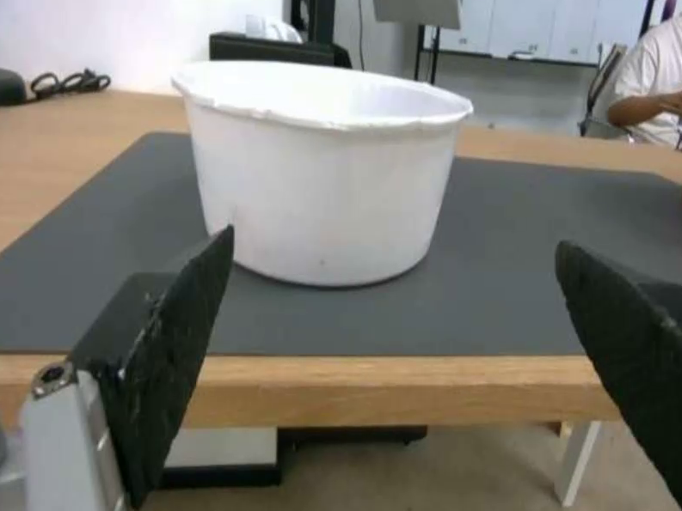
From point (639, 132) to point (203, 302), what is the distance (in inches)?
86.90

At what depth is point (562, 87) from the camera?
3.090m

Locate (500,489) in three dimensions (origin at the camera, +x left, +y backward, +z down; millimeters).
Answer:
(-466, -1183, 513)

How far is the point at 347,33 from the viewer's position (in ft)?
9.463

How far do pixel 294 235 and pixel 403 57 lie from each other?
9.471 feet

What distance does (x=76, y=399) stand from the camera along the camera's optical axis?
74mm

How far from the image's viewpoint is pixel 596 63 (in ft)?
9.538

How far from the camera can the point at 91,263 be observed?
0.307 metres

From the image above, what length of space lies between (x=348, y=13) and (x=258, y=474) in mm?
2424

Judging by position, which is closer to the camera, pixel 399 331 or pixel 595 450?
pixel 399 331

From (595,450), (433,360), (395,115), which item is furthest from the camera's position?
(595,450)

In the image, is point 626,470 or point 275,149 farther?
point 626,470

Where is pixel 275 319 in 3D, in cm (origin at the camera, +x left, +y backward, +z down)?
(4.2, -27.6, 3.1)

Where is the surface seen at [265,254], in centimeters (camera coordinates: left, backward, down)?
(5.3, -30.1, 0.0)

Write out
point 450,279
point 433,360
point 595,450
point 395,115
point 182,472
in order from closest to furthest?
point 433,360 → point 450,279 → point 395,115 → point 182,472 → point 595,450

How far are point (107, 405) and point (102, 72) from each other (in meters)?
0.889

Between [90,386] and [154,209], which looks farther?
[154,209]

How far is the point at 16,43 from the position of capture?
787 millimetres

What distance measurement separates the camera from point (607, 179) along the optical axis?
2.055ft

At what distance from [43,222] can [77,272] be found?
86 millimetres

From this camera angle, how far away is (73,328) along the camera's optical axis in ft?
0.823

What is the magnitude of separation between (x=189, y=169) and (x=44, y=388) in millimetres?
431

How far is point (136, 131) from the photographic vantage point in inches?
23.52
